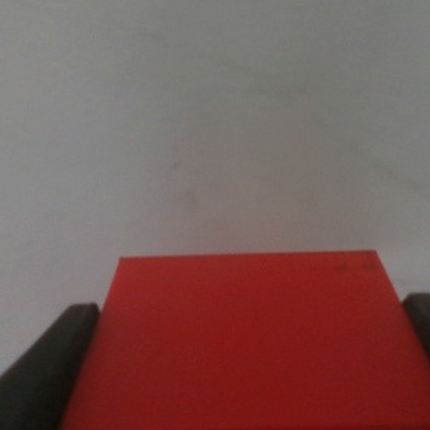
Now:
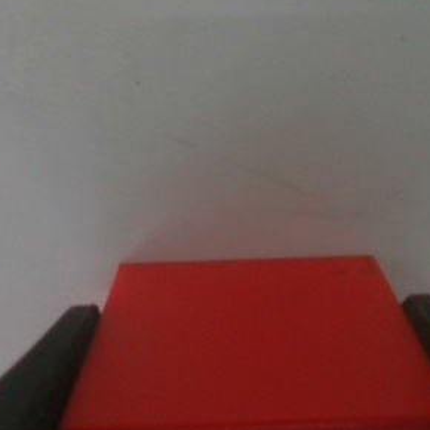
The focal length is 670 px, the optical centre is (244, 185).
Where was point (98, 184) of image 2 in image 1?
[92, 83]
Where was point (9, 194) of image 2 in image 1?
[19, 95]
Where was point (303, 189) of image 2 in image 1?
[257, 80]
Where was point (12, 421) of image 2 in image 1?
on the gripper
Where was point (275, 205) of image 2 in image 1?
[235, 95]
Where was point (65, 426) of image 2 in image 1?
on the gripper
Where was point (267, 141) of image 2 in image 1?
[226, 41]
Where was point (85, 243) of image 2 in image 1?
[83, 134]
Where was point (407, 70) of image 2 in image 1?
out of view
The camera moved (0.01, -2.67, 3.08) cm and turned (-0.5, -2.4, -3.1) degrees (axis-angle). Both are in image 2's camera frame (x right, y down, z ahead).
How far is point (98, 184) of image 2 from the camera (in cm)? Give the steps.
In image 1: (92, 83)
Lens distortion: small
With the camera's turn undone = (92, 83) rotated by (0.5, 2.4, 3.1) degrees = (127, 71)
Shift in y = 71 - 184 = -113 px
Pixels from centre = 71 - 185 = -114 px
Depth = (focal length * move down - pixels from centre * move ahead) / shift = (670 * (-2.67) - (-114) * 3.08) / (-113) = (-1788.9 - (-351.12)) / (-113) = -1437.78 / (-113) = 12.7 cm
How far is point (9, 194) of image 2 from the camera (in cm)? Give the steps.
In image 1: (19, 95)
Lens distortion: small
With the camera's turn undone = (19, 95) rotated by (0.5, 2.4, 3.1) degrees = (55, 79)
Shift in y = 79 - 194 = -115 px
Pixels from centre = 79 - 185 = -106 px
Depth = (focal length * move down - pixels from centre * move ahead) / shift = (670 * (-2.67) - (-106) * 3.08) / (-115) = (-1788.9 - (-326.48)) / (-115) = -1462.42 / (-115) = 12.7 cm
